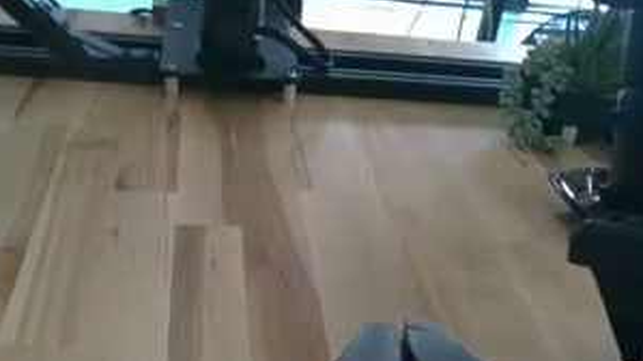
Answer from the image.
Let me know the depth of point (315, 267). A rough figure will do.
450 millimeters.
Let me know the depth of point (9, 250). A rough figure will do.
426 millimeters.
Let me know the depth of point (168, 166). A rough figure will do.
535 millimeters.
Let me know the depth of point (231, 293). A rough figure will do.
419 millimeters.
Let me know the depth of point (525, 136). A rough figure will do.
645 millimeters.
